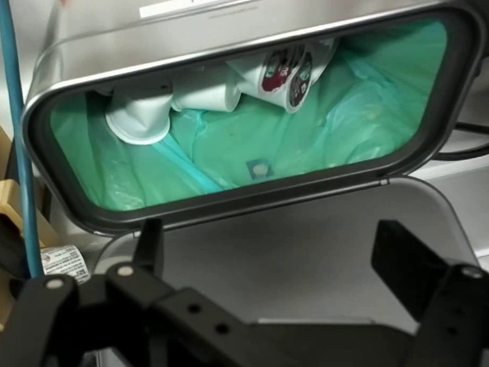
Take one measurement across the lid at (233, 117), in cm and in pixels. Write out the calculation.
Physical size ≈ 24.2 cm
Edges: (24, 117), (456, 117)
Size in pixels = 456 − 24 = 432 px
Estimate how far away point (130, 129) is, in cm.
29.0
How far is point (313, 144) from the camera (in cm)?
28.2
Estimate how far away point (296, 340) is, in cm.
9.0
